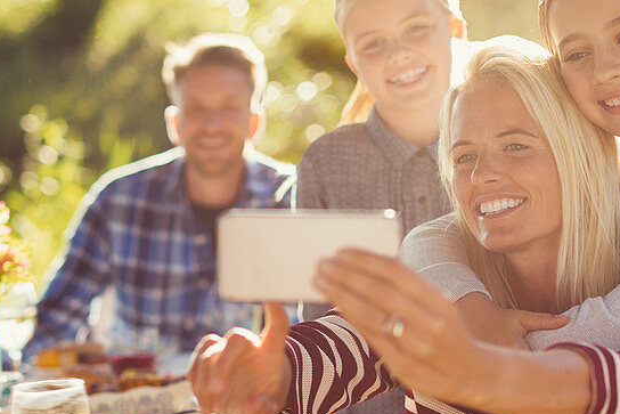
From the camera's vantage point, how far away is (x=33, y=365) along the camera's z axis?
2.76 metres

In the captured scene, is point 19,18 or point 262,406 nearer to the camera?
point 262,406

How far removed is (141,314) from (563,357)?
9.20ft

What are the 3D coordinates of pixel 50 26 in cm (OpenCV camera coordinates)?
(-297, -206, 1124)

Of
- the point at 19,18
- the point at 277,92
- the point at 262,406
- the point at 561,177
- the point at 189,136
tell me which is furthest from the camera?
the point at 19,18

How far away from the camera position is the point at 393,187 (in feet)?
8.45

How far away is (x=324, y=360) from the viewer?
5.20 feet

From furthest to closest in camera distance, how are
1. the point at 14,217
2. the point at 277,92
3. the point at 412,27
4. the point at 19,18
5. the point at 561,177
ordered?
1. the point at 19,18
2. the point at 277,92
3. the point at 14,217
4. the point at 412,27
5. the point at 561,177

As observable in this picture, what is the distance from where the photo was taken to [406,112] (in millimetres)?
2578

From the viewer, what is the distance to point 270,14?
976 centimetres

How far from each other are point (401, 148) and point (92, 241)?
1.68m

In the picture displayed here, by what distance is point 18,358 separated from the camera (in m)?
2.75

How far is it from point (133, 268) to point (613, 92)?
256 cm

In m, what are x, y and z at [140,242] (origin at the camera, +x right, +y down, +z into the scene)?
(-0.67, 0.14, 3.82)

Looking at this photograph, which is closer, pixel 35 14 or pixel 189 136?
pixel 189 136

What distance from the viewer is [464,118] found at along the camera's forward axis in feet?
5.24

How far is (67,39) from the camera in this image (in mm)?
11306

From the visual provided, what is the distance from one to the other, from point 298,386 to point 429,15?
128cm

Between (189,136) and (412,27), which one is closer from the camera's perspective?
(412,27)

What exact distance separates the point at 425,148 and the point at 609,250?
3.39ft

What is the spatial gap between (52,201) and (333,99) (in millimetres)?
2950

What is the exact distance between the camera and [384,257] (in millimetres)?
968

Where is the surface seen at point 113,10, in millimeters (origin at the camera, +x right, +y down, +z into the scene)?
(-2270, -2250, 11372)
